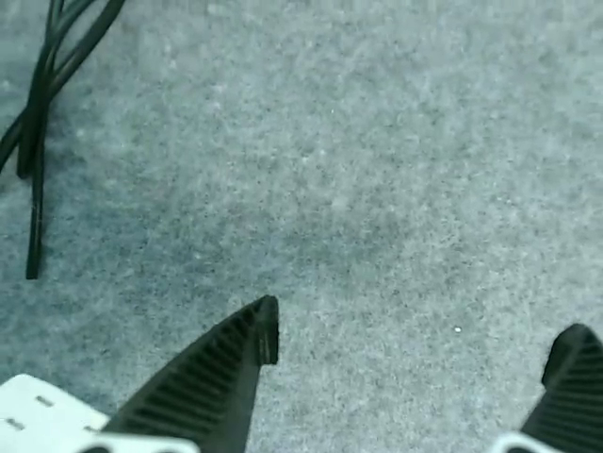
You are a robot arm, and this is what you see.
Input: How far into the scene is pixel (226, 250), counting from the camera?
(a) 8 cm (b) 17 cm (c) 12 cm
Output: b
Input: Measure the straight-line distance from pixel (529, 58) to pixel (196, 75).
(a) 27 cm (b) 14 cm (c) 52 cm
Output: b
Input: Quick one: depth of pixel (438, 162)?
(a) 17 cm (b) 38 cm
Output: a
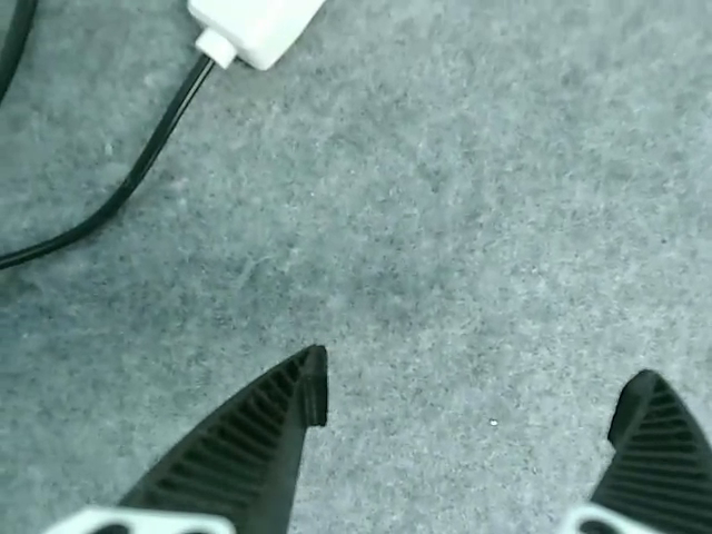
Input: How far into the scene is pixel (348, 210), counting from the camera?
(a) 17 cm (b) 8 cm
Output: a
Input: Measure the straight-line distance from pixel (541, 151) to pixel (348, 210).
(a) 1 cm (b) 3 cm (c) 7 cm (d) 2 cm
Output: c
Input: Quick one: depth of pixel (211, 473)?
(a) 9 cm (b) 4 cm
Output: a
